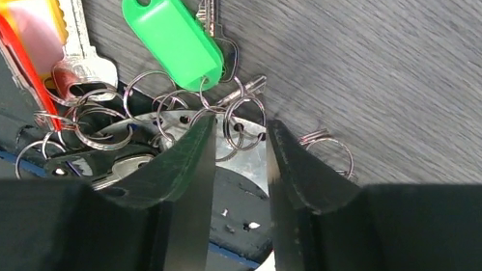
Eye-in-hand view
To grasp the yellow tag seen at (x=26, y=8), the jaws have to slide left.
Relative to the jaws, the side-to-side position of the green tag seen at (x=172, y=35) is one inch left.
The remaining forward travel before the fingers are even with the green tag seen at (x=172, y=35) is one inch.
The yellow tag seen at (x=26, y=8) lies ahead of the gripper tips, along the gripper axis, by one inch.
